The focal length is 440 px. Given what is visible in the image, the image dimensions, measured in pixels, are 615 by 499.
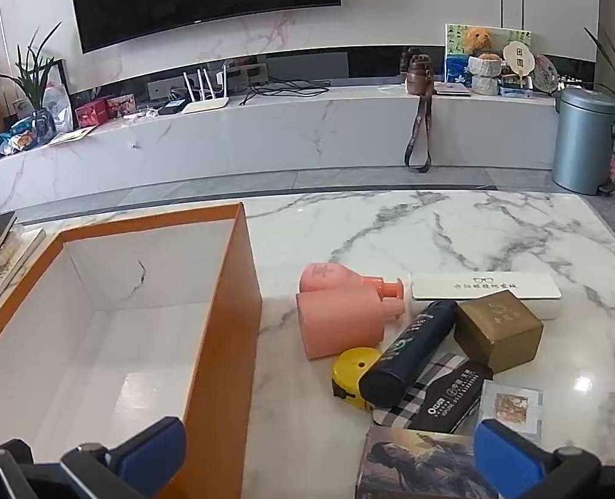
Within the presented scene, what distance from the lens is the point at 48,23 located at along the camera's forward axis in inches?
71.52

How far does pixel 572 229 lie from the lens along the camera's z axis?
1.896 ft

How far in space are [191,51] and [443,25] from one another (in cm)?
113.0

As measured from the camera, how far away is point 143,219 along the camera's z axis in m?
0.437

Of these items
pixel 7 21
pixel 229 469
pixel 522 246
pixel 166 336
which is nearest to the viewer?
pixel 229 469

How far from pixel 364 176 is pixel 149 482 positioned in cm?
175.9

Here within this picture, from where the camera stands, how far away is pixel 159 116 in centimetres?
179.9

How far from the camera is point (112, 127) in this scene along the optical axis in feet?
6.012

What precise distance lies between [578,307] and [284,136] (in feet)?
5.015

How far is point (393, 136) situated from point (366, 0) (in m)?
0.647

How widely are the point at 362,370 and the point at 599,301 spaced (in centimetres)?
31.5

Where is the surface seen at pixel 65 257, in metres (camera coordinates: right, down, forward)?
(-0.263, 0.001, 0.436)

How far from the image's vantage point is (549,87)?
6.160 feet

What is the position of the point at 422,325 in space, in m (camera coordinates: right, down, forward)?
(0.094, 0.061, 0.350)

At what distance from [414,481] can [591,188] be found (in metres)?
1.995

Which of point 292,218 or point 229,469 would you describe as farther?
point 292,218

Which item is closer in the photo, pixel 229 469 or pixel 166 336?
pixel 229 469

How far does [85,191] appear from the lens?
1935 mm

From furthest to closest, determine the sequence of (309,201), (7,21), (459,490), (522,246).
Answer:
(7,21)
(309,201)
(522,246)
(459,490)

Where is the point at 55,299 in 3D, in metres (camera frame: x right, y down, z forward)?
(-0.262, 0.043, 0.409)

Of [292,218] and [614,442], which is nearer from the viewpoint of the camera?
[614,442]

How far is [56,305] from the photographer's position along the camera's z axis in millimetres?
410

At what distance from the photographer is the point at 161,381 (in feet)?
1.294
